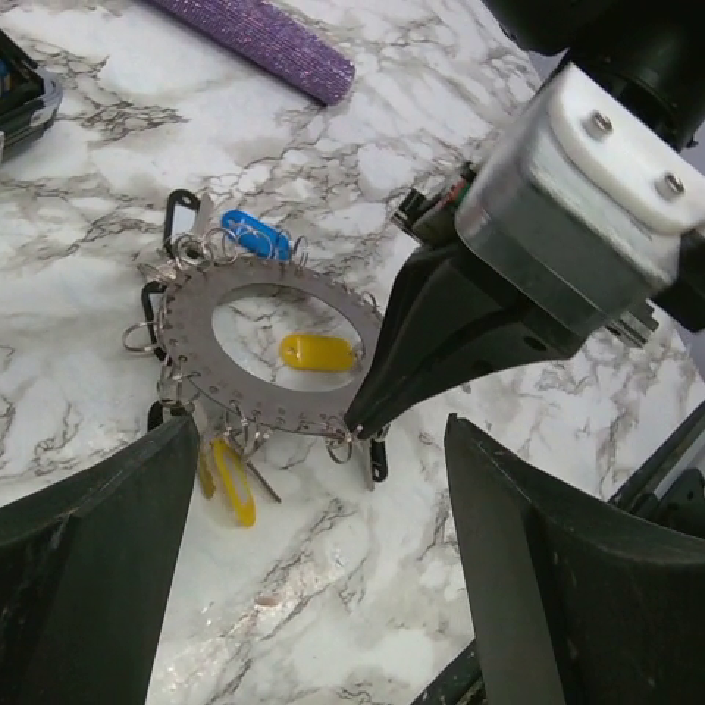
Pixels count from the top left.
[request] I need to center on the blue-capped key. Shift left or right?
A: right
B: left
[reply] B: left
[request] Hey, is the hand aimed at the purple microphone to within about 1 in?
A: No
B: Yes
[reply] A: No
[request] How far in front of the tool tip does the purple microphone sit along the tool axis, ignoring sideways offset?
A: 30.1 in
B: 2.9 in
C: 13.8 in
D: 6.3 in
[reply] C: 13.8 in
[request] What distance is the blue-capped key from the camera at?
A: 14.1 in
B: 19.9 in
[reply] A: 14.1 in
